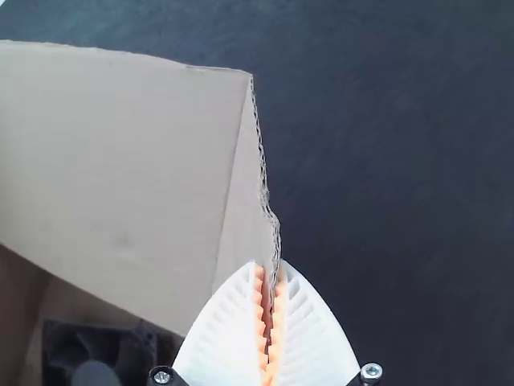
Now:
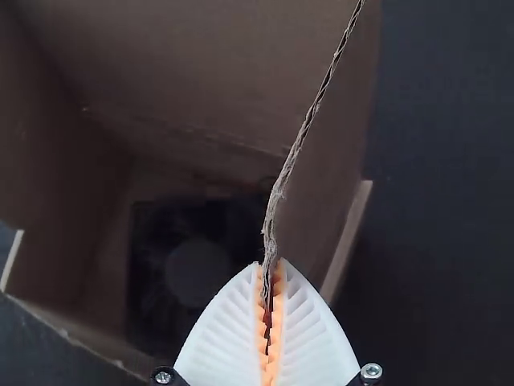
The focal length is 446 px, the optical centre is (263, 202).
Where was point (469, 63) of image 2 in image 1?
[348, 142]
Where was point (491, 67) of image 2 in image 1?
[375, 142]
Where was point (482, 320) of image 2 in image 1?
out of view
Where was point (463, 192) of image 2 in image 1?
[333, 297]
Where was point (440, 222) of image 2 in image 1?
hidden
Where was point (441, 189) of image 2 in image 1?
hidden
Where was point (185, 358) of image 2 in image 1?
on the gripper
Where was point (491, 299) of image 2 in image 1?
out of view
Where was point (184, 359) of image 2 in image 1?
on the gripper
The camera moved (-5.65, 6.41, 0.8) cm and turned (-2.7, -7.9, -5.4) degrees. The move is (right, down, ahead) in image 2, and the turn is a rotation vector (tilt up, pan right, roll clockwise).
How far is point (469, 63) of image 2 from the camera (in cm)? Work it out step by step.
Match in image 1: (348, 142)
Lens distortion: too large to triangulate
Depth: about 31.8 cm
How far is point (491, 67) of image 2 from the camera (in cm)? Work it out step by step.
Match in image 1: (375, 142)
Lens distortion: too large to triangulate
Depth: about 31.3 cm
